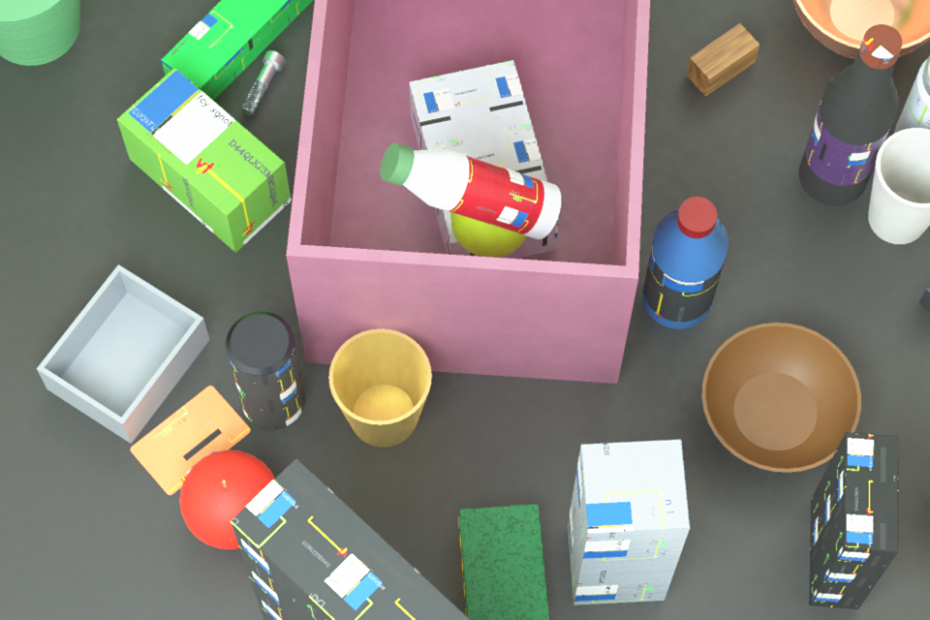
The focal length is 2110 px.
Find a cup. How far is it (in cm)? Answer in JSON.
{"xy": [907, 181], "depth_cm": 179.9}
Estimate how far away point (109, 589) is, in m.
1.683
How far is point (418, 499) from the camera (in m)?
1.712
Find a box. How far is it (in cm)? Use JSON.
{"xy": [205, 159], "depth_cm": 174.5}
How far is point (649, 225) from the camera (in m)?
1.807
